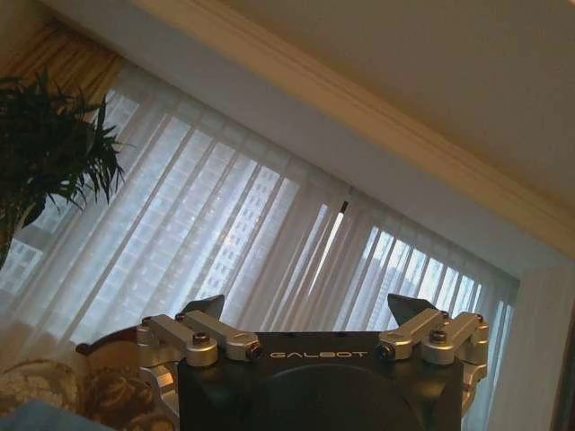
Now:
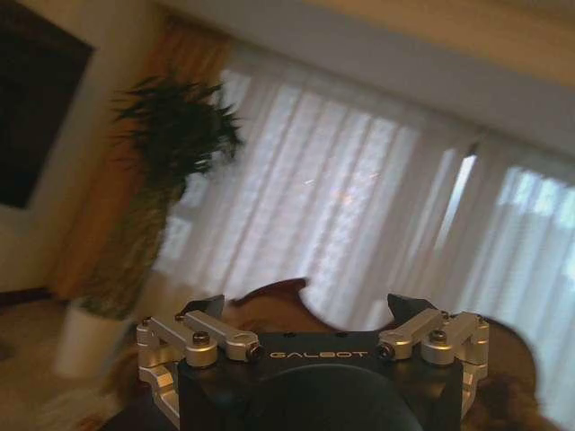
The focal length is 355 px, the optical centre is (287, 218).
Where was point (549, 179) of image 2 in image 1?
[401, 240]
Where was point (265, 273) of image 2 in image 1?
[130, 312]
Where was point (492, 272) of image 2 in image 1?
[354, 320]
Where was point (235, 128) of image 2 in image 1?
[116, 152]
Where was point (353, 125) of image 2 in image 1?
[241, 169]
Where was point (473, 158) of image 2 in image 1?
[343, 214]
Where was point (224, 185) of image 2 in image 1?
[92, 211]
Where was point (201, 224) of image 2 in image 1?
[57, 254]
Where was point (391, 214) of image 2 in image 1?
[269, 259]
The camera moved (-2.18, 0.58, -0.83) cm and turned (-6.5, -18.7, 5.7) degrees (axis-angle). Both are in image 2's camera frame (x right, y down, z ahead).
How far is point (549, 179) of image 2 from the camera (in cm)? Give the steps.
In image 1: (401, 240)
Lens distortion: small
With the camera's turn undone = (401, 240) rotated by (6.5, 18.7, -5.7) degrees = (550, 180)
Parallax in x = 550 - 549 = 1 px, too small to triangulate
Estimated depth ≈ 254.0 cm
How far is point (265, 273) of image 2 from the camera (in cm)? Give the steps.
In image 1: (130, 312)
Lens distortion: small
With the camera's turn undone = (130, 312) rotated by (6.5, 18.7, -5.7) degrees = (264, 272)
Parallax in x = 264 - 265 = -1 px, too small to triangulate
Estimated depth ≈ 259.1 cm
